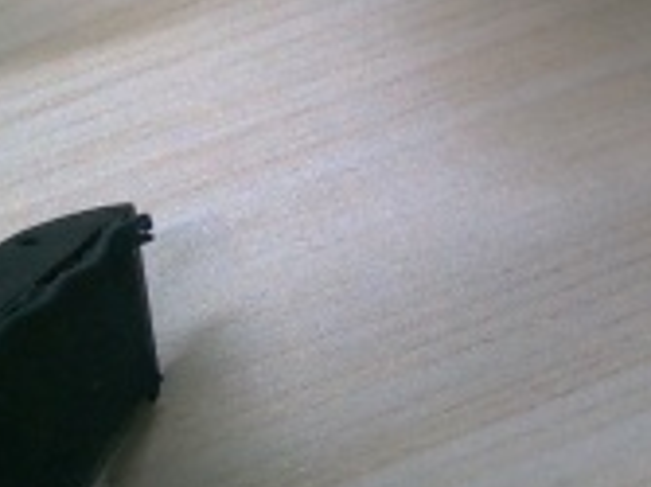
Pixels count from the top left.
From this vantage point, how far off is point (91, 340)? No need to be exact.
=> 8 cm.
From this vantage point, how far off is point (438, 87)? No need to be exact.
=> 11 cm.
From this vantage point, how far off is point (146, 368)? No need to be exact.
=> 9 cm.
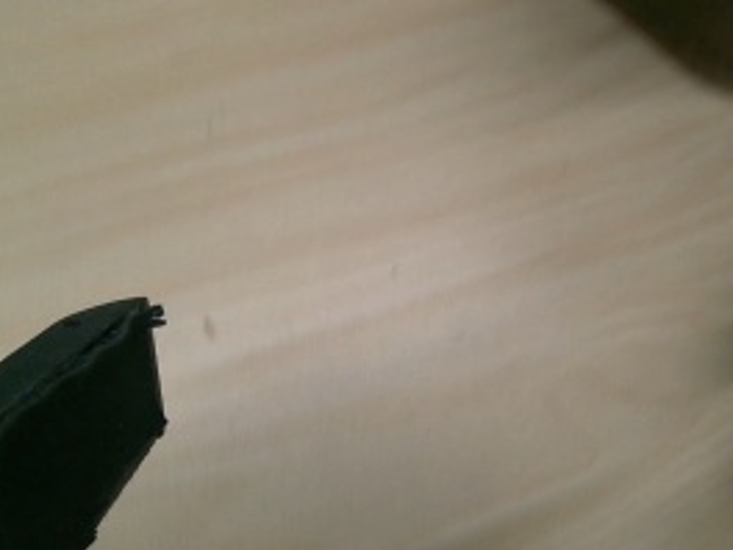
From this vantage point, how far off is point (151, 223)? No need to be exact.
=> 19 cm.
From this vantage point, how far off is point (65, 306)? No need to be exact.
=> 18 cm.
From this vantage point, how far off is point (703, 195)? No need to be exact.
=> 19 cm.
